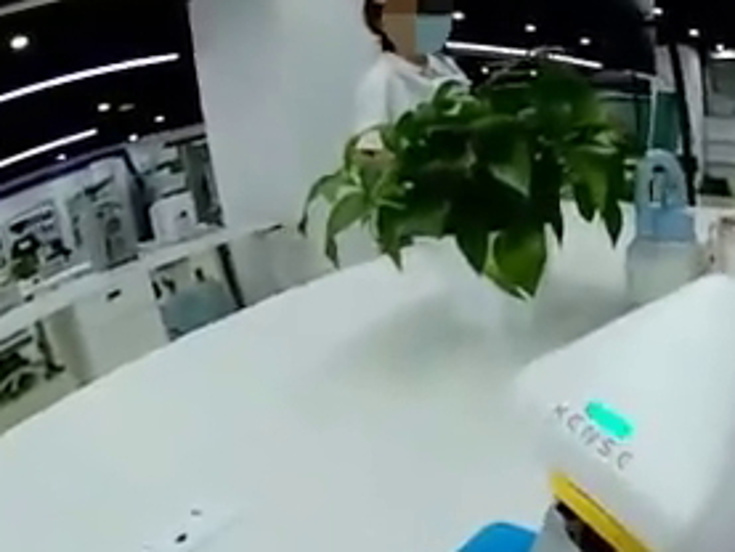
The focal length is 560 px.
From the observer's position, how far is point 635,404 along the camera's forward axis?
0.079 m

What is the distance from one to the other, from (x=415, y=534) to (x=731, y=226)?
500 mm

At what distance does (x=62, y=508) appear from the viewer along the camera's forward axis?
47.3 centimetres

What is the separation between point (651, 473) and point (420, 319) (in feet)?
2.308

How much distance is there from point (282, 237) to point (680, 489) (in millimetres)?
3126

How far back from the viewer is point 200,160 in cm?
464.1

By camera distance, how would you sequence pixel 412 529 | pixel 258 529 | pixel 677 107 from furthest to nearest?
pixel 677 107
pixel 258 529
pixel 412 529

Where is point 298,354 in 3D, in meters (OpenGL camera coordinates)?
(-0.092, -0.102, -0.738)

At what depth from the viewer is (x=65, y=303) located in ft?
7.194

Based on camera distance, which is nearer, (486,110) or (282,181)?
(486,110)

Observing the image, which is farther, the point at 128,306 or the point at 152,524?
the point at 128,306

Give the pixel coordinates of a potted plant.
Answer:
(492, 184)

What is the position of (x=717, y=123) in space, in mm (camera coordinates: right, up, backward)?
(3466, 1855, -4923)

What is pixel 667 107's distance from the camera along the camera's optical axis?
5.447 ft

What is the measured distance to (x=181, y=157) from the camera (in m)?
4.884

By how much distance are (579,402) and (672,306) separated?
2.5 cm

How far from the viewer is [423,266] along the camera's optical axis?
108.4 centimetres

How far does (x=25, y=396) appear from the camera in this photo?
11.734ft
